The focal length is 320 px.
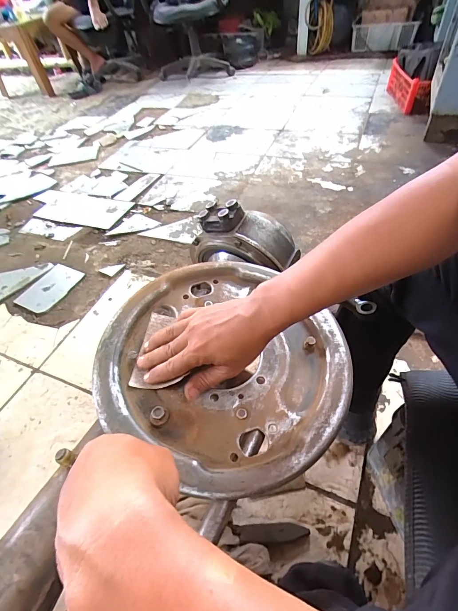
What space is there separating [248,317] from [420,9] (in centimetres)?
212.2

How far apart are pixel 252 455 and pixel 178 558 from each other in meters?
0.208

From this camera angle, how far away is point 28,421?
28.46 inches

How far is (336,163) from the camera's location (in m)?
1.339

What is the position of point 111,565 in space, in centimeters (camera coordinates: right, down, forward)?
(-4.8, 10.6, 13.0)

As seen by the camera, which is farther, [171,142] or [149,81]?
[149,81]

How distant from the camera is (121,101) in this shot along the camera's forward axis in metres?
2.060

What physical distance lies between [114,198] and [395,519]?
134.4 centimetres

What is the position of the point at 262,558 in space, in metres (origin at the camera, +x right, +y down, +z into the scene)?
(0.054, 0.404, 0.511)

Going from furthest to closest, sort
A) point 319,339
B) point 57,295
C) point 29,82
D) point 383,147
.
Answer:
point 29,82 > point 383,147 > point 57,295 > point 319,339

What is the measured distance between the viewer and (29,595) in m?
0.287

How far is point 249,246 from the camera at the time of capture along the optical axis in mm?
499

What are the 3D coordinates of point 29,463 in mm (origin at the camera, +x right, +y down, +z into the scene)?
(-417, 330, 670)

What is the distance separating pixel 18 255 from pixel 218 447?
3.601ft

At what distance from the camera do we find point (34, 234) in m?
1.184

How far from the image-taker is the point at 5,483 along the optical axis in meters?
0.649

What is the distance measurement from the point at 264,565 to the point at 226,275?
1.506ft

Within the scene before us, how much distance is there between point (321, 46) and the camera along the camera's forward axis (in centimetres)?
205.2

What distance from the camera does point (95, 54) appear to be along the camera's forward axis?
2.172m

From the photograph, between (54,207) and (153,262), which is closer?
(153,262)

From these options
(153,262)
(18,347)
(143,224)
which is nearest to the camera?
(18,347)

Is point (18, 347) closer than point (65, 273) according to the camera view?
Yes

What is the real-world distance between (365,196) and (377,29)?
4.021 ft
